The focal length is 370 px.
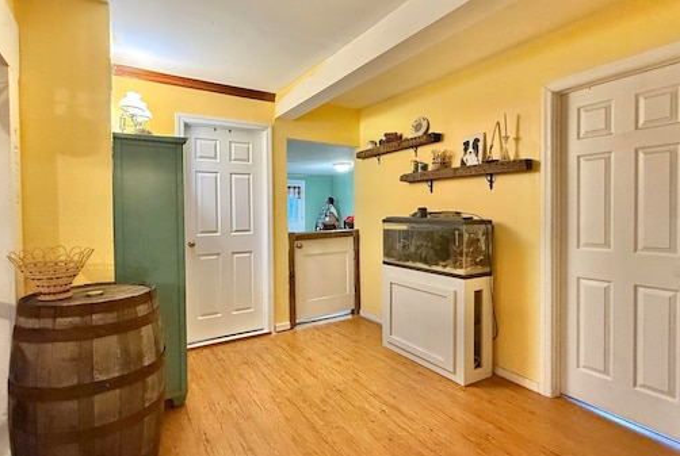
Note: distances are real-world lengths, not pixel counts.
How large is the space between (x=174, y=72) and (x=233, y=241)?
1.46 m

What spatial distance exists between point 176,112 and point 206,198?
73 cm

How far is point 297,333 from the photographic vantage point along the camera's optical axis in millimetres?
3442

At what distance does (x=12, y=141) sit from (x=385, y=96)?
282 centimetres

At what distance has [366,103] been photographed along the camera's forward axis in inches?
146

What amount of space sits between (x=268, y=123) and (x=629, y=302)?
9.66 ft

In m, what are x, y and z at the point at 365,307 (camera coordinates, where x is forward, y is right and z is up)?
(4.01, 0.27, -0.87)

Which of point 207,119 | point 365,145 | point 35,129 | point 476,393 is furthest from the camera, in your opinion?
point 365,145

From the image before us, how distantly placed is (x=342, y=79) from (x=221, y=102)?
1234 mm

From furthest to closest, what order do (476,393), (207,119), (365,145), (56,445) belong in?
(365,145) > (207,119) > (476,393) > (56,445)

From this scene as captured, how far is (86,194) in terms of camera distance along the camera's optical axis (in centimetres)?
179

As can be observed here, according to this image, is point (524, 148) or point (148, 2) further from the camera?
point (524, 148)

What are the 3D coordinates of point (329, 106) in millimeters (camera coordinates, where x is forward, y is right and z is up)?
(3721, -108, 1248)

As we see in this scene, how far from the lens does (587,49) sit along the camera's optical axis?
6.73 feet

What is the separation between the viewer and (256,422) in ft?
6.50

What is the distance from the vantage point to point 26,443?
4.33 feet

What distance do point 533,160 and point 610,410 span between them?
59.1 inches

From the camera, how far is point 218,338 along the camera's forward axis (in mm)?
3219

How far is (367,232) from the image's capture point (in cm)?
392

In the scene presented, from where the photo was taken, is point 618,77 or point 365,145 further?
point 365,145

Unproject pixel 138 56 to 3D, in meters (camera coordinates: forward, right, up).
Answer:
(2.55, -1.43, 1.22)

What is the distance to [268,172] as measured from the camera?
3.35m

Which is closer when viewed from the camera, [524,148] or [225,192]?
[524,148]
